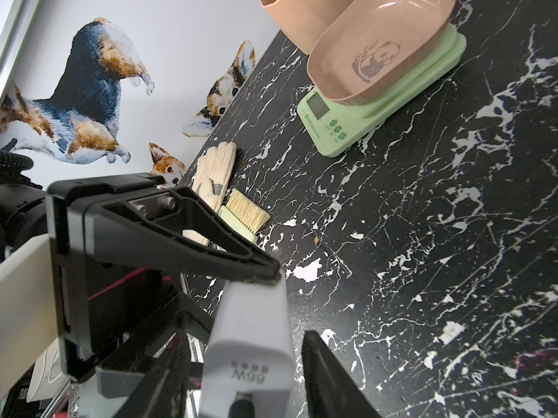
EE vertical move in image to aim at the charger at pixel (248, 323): up
